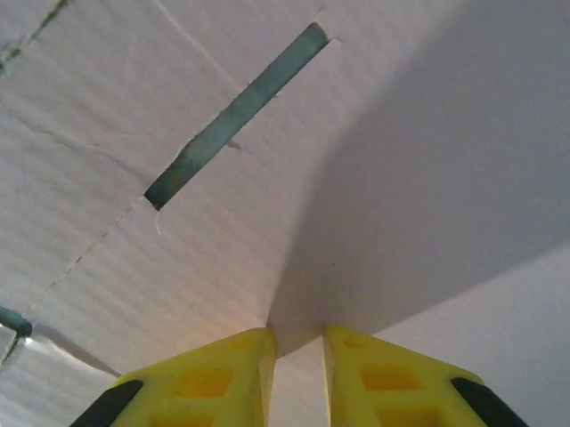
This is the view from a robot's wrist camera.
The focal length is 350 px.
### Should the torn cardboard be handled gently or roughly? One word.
Gently

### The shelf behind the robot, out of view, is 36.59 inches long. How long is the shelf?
The shelf is 36.59 inches long.

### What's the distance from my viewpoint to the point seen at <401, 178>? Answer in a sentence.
The point seen at <401, 178> lies at roughly 89 millimetres from the camera.

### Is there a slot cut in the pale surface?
Yes, there is a narrow slot cut in it.

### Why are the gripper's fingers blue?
The gripper's fingers are actually yellow, not blue.

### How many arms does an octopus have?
An octopus has eight arms.

